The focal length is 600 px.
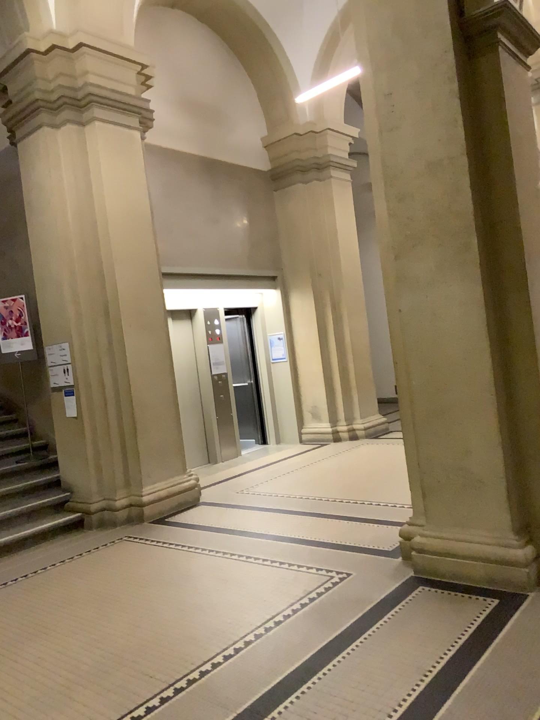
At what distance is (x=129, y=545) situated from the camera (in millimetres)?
4859

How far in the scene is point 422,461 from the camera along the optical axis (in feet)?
12.2

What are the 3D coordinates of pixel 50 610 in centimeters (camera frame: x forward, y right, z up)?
(374, -136, -162)

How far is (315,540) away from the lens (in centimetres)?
443

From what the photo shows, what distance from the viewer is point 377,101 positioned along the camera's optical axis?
12.2ft

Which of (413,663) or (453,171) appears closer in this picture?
(413,663)

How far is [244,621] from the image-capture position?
325 cm

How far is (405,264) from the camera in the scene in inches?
144

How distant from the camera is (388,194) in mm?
3678

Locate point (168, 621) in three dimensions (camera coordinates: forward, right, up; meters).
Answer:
(3.37, -0.56, -1.52)

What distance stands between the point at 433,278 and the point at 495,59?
1.34 meters

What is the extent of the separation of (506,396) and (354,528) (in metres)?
1.75

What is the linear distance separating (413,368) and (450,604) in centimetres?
135

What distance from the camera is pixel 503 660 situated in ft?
8.49

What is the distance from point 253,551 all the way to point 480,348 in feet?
7.22

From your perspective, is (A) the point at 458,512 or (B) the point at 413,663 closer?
(B) the point at 413,663

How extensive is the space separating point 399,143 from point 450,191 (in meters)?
0.46

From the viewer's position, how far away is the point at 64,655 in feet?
10.2

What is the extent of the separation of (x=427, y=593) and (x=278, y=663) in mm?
1029

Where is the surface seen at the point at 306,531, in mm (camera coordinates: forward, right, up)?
(4645, 294, -1396)
